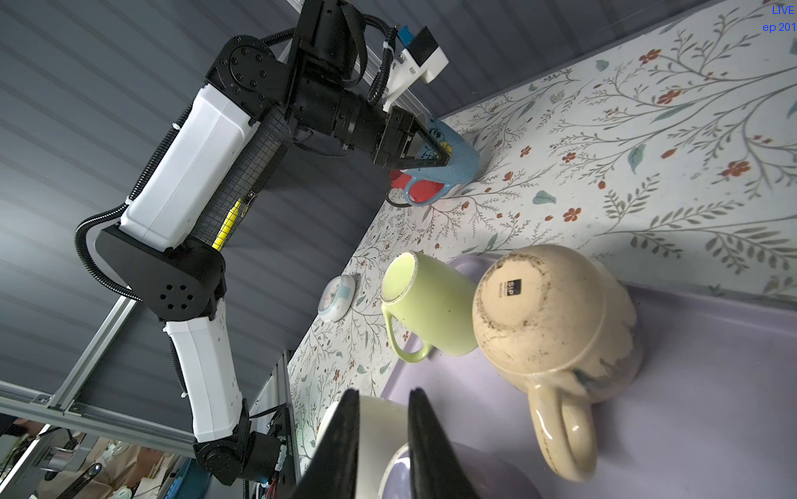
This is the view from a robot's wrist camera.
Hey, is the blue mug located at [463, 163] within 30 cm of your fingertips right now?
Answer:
No.
